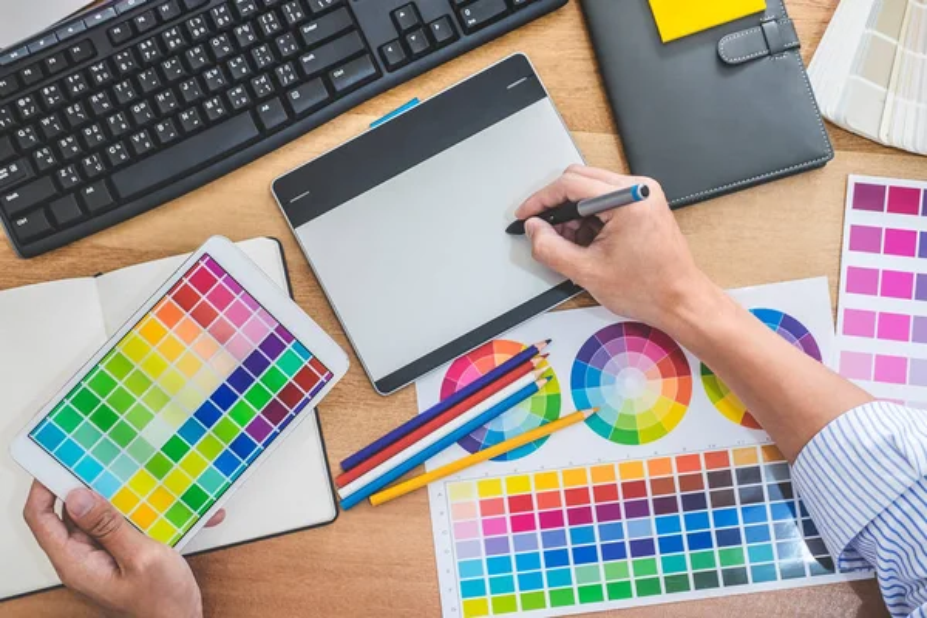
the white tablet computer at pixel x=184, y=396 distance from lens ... 92.6 cm
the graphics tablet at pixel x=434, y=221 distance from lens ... 96.2 cm
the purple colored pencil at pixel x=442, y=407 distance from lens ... 96.8 cm
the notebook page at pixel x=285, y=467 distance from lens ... 95.9 cm
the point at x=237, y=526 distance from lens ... 95.7 cm
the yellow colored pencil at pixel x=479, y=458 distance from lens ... 96.6 cm
